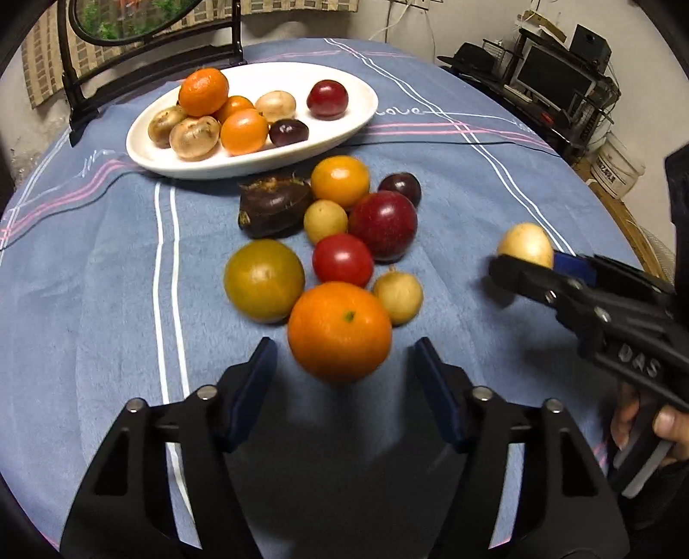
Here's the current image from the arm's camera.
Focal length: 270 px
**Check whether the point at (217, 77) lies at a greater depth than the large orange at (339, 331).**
yep

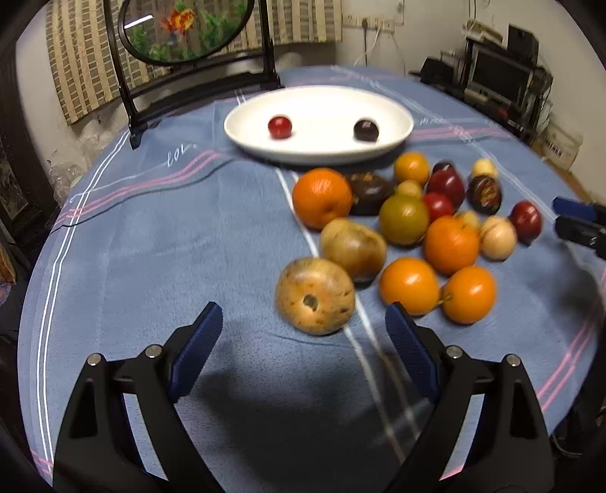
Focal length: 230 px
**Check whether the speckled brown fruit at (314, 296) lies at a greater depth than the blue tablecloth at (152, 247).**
nope

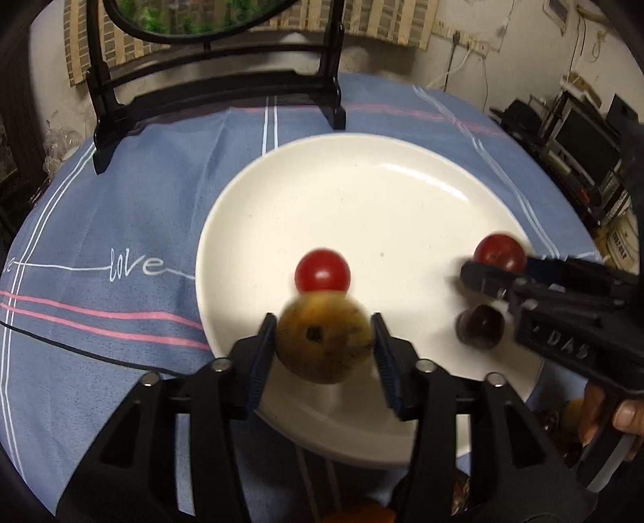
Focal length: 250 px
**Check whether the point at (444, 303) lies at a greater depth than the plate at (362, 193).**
nope

